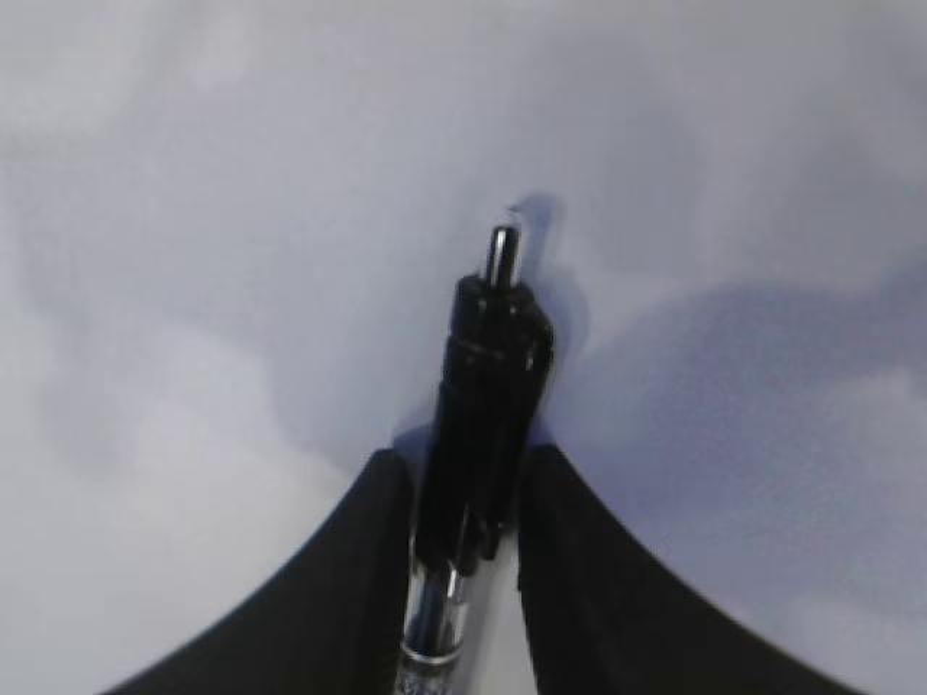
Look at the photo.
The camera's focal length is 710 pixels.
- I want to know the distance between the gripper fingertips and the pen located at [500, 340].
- 33 millimeters
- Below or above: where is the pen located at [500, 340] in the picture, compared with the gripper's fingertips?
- above
